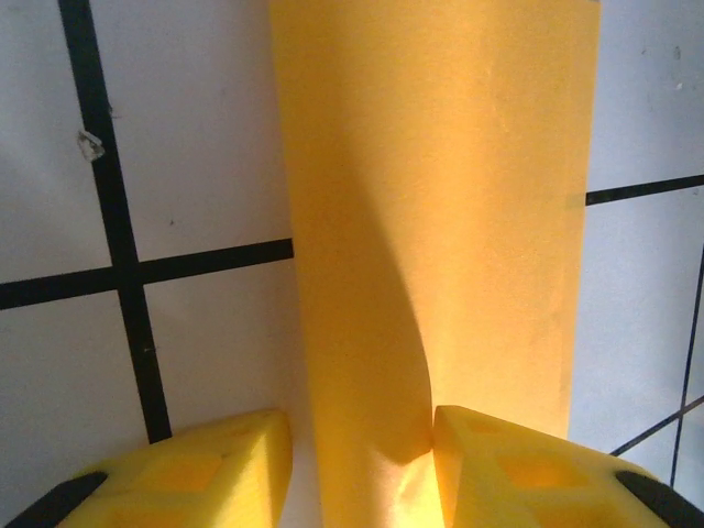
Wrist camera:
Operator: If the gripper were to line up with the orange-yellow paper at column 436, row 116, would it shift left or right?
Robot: My answer: right.
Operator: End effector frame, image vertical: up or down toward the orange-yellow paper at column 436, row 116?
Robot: The gripper should go up.
